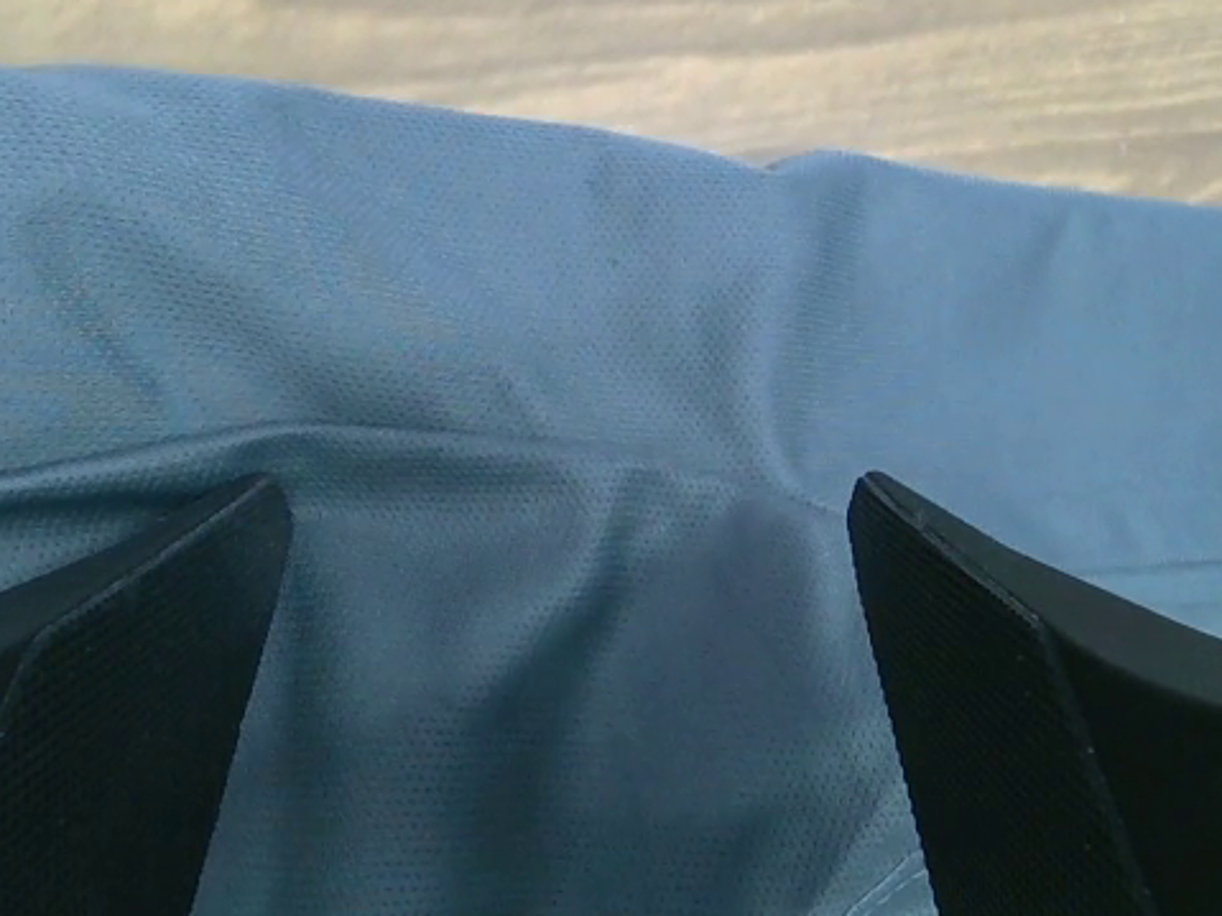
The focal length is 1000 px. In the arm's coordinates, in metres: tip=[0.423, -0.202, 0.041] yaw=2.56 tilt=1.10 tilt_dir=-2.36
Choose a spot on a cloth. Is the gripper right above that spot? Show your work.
Cloth: pixel (565, 384)
Spot straight below the gripper: (514, 505)
Gap right in the image ≈ 0.009 m
Gap up in the image ≈ 0.021 m
Image right, in the arm's axes = (cos(yaw), sin(yaw)) = (cos(2.56), sin(2.56)) = (-0.836, 0.549)
Image up, in the arm's axes = (-sin(yaw), cos(yaw)) = (-0.549, -0.836)
Move = gap right * image right + gap up * image up = 0.009 * (-0.836, 0.549) + 0.021 * (-0.549, -0.836) = (-0.019, -0.013) m
Goal = tip + move = (0.423, -0.202) + (-0.019, -0.013) = (0.404, -0.215) m
Distance to move = sqrt((-0.019)^2 + (-0.013)^2) = 0.023 m
Lined up (within 0.02 m)? 0.023 >= 0.02, so no
